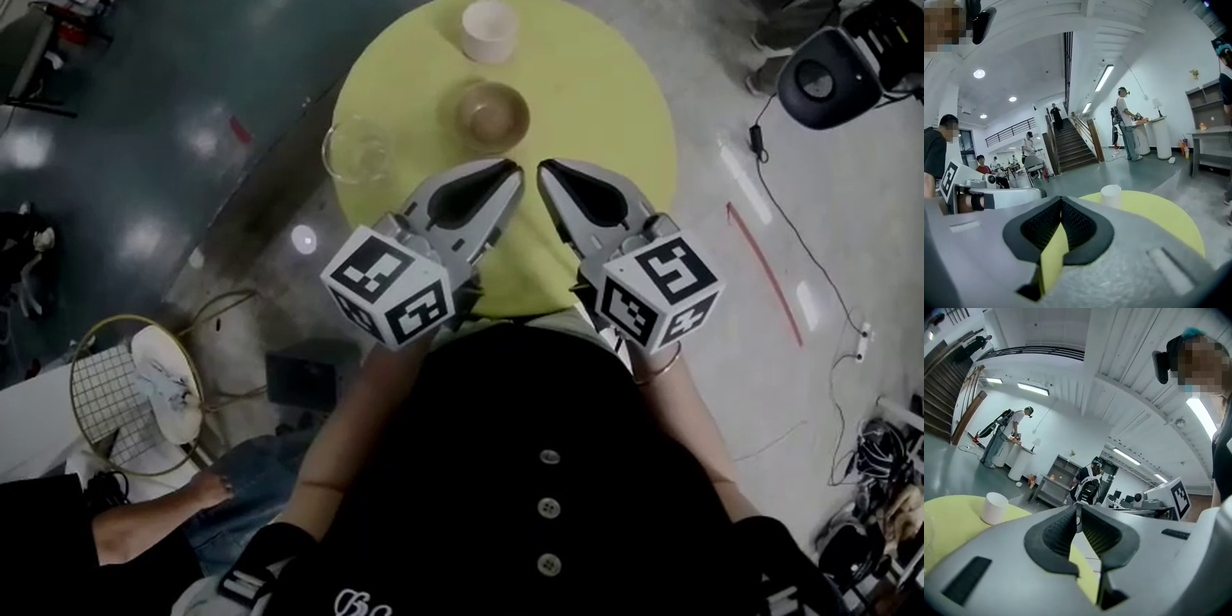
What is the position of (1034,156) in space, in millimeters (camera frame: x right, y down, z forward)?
(-993, 65, 1922)

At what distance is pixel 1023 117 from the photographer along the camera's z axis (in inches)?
228.38

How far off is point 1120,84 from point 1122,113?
125.7 cm

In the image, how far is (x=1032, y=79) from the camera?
4372mm

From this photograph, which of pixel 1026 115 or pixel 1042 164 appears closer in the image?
pixel 1042 164

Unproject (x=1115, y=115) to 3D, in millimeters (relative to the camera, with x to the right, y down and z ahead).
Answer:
(883, -865, 1979)

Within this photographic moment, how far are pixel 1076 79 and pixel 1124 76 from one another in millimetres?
1347

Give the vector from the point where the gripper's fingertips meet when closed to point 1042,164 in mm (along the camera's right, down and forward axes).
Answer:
(-890, 214, 2147)

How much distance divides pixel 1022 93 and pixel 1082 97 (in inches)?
186.32

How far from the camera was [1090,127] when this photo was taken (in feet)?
8.398

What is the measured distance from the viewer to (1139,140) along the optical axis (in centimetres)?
200.5

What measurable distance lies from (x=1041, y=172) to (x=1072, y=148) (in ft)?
4.730

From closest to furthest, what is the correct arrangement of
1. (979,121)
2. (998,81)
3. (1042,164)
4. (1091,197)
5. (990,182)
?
(990,182), (1091,197), (1042,164), (998,81), (979,121)

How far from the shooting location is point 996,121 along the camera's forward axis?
17.270ft

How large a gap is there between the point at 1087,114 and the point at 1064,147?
286.8cm

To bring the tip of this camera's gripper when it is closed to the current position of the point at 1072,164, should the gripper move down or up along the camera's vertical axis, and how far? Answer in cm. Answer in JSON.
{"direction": "down", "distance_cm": 26.3}

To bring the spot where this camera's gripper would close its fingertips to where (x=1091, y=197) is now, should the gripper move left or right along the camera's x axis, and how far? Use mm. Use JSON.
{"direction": "right", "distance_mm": 108}

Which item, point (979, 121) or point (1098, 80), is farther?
point (979, 121)

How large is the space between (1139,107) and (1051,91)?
607.9 cm

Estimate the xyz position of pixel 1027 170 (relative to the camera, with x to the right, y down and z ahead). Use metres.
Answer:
(-1.246, 0.426, 2.037)

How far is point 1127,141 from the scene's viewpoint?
1.991 meters

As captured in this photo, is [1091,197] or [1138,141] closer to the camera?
[1091,197]

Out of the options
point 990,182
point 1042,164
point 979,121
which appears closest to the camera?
point 990,182

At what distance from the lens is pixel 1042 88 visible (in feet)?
17.370

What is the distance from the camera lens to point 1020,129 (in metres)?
5.739

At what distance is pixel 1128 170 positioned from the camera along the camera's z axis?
5.428 ft

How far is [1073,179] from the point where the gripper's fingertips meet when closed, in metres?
1.916
